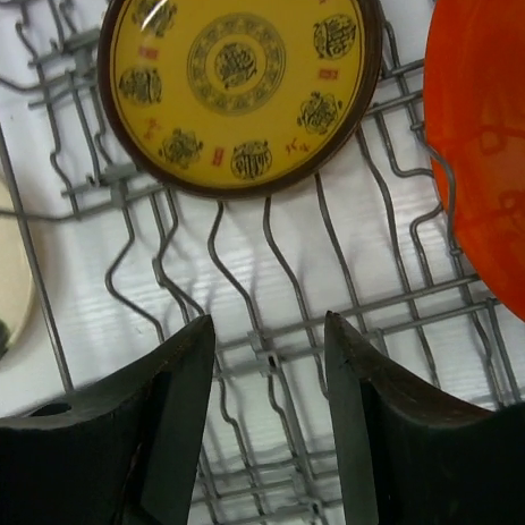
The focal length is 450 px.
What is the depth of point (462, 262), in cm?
23.7
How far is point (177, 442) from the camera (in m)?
0.085
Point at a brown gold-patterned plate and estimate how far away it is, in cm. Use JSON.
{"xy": [233, 91], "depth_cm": 23.4}
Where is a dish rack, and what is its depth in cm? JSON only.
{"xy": [356, 242], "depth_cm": 24.7}
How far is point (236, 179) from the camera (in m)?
0.231
